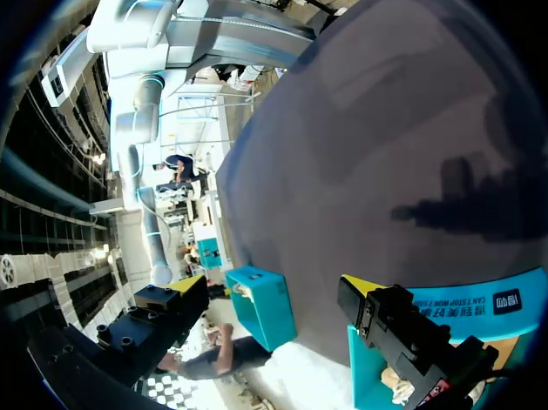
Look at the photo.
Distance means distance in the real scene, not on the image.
The estimated distance from the spot at pixel (253, 278) to the spot at pixel (266, 244) is 0.152 m.
Seen from the camera, the spot at pixel (266, 244) lies further off than the spot at pixel (413, 151) by about 0.499 m.
Relative to the camera, the spot at pixel (307, 124) sits at a depth of 0.448 m.
Measured from the camera, the spot at pixel (199, 63) is 0.590 m away.
Along the camera's viewing axis, the spot at pixel (253, 278) is 0.687 m out.
Checking the spot at pixel (416, 198) against the spot at pixel (289, 334), the farther from the camera turns out to be the spot at pixel (289, 334).
Measured in 3D, the distance from the spot at pixel (416, 198) to the spot at pixel (289, 334) is 0.666 m.
